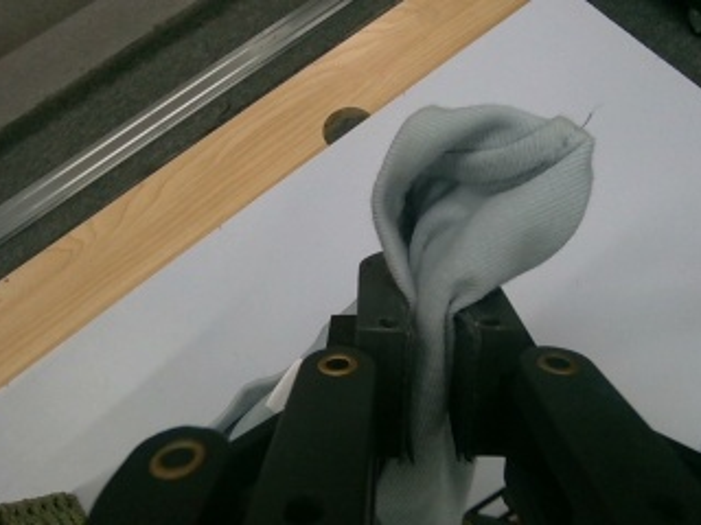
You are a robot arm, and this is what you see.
Question: How far is it from the point at (44, 112) over to the point at (60, 447)? [centimetres] Number only.
Answer: 118.1

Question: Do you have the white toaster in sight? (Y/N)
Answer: N.

Question: 280 centimetres — is the point at (60, 44) closer than that to the camera? (Y/N)
Answer: Y.

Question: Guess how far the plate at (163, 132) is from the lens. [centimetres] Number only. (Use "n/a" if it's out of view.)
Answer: n/a

Question: What's the camera's distance to the cloth at (485, 184)? [centimetres] Number only. (Use "n/a" if it's out of view.)
Answer: 9.3

